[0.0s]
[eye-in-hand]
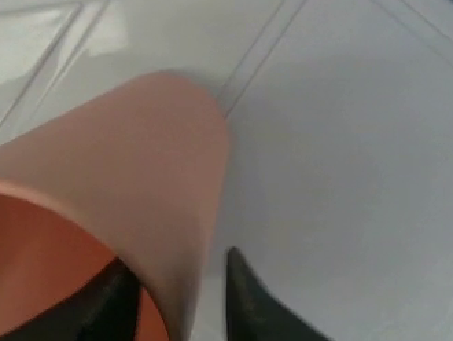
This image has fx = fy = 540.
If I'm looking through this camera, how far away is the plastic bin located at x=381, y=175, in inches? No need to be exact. 11 inches.
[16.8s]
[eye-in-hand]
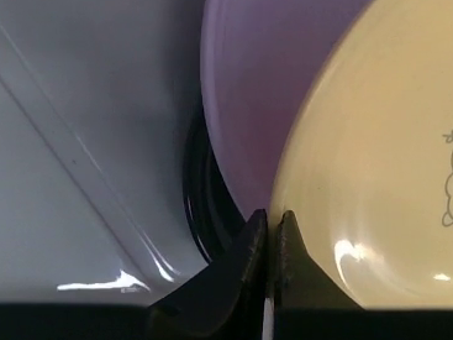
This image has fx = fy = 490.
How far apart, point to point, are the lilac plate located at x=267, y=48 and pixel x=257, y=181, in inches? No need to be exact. 2 inches.
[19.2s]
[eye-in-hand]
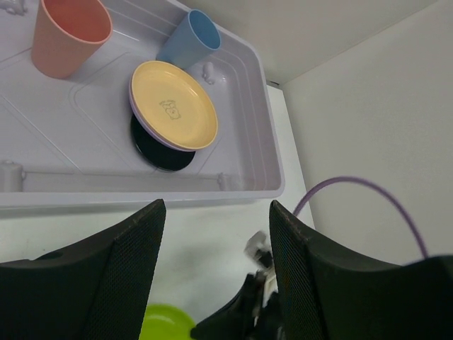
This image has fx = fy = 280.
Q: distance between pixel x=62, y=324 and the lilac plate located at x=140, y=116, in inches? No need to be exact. 18 inches.
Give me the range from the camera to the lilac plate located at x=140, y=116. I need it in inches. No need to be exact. 19 inches.
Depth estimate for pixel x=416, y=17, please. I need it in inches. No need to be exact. 29 inches.
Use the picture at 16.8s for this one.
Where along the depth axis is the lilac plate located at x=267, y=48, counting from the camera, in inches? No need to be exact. 8 inches.
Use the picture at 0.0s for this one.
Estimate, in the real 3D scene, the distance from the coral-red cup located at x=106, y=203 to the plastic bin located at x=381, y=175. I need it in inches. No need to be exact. 7 inches.
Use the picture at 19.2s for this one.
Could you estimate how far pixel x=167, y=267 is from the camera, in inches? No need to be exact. 20 inches.
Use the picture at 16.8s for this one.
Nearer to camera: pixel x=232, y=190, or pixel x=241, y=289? Pixel x=241, y=289.
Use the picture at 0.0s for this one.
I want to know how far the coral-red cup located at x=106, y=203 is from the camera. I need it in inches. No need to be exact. 5 inches.
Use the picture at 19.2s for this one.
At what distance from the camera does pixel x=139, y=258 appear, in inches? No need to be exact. 4 inches.
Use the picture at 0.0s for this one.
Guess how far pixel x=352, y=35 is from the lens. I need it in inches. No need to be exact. 11 inches.
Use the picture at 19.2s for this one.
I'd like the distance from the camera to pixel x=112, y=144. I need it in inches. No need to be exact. 19 inches.
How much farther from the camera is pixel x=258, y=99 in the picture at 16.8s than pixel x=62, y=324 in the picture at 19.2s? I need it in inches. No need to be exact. 6 inches.
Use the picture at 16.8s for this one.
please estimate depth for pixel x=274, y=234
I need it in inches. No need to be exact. 5 inches.
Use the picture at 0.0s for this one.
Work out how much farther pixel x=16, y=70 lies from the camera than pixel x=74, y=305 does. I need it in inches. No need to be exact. 6 inches.
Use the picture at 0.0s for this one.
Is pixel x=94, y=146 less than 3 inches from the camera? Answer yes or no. No.
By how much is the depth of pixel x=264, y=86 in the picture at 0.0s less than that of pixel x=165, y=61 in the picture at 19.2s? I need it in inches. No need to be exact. 13 inches.
